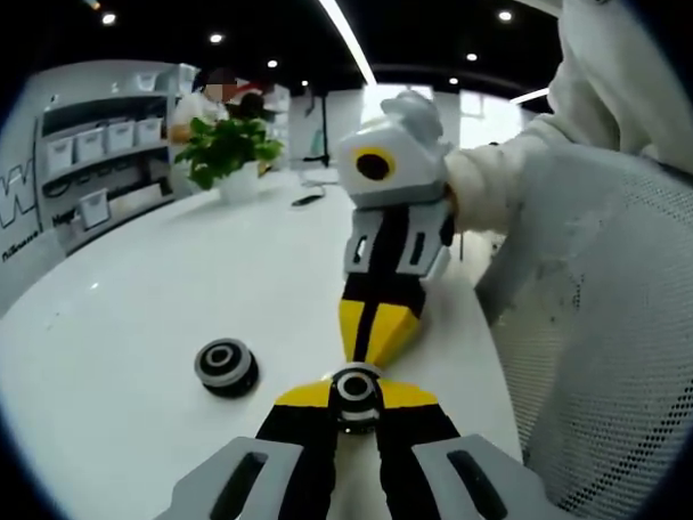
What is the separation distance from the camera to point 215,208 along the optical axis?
0.691 metres

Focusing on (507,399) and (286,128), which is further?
(286,128)

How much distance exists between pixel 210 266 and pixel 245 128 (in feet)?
1.778

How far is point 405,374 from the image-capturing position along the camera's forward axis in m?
0.147

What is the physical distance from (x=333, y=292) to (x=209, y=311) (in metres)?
0.130

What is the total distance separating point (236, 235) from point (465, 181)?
383 millimetres

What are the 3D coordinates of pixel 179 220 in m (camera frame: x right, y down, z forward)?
(-0.495, -0.122, 0.591)

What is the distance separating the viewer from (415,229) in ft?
0.550

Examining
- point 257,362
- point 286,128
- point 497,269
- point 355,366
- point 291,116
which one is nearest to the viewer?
point 355,366

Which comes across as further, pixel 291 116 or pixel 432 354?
pixel 291 116

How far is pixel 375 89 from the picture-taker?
4448 millimetres

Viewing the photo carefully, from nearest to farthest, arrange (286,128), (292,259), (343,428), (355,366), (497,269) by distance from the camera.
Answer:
1. (343,428)
2. (355,366)
3. (497,269)
4. (292,259)
5. (286,128)

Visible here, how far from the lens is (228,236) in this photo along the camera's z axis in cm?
41.9

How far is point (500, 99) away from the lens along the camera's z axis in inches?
147.36

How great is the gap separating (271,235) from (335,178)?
0.817 m

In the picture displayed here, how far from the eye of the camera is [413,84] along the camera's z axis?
423.6 centimetres

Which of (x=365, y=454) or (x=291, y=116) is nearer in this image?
(x=365, y=454)

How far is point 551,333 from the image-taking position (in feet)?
0.458

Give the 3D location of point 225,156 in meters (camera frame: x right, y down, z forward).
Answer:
(-0.362, -0.311, 0.615)

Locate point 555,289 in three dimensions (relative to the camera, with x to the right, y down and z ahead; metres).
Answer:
(0.181, 0.023, 0.151)

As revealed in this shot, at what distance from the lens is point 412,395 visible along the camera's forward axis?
87 mm

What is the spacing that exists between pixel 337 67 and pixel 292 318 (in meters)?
5.485

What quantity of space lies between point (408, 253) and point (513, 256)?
5.56 inches
